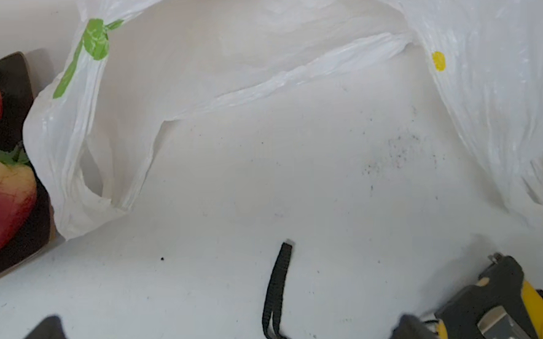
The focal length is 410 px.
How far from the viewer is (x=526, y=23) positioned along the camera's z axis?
244 mm

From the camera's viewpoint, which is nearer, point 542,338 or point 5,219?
point 542,338

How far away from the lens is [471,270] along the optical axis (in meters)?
0.30

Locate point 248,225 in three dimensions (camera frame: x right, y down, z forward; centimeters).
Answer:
(-1.9, 3.8, 32.5)

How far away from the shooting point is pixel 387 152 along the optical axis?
0.33 m

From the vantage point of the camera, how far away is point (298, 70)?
1.176ft

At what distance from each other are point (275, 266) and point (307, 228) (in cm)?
3.5

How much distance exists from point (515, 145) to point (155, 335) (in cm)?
26.6

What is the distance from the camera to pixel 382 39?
353mm

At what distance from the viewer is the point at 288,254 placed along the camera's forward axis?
31.2cm

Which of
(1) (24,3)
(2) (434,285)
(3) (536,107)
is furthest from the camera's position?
(1) (24,3)

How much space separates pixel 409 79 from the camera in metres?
0.34

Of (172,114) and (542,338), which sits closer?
(542,338)

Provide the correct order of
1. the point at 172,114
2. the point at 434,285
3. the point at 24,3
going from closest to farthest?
the point at 434,285
the point at 172,114
the point at 24,3

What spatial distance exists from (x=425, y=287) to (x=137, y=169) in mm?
232

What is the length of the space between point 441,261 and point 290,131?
0.14 metres

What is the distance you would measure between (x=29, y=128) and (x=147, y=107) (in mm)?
140

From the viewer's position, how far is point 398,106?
338 millimetres

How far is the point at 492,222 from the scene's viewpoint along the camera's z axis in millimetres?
305

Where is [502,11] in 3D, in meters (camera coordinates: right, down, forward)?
(0.133, -0.087, 0.245)

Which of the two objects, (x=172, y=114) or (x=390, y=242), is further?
(x=172, y=114)

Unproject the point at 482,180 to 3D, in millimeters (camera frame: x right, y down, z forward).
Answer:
(147, 5, 314)

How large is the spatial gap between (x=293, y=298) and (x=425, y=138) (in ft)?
0.49
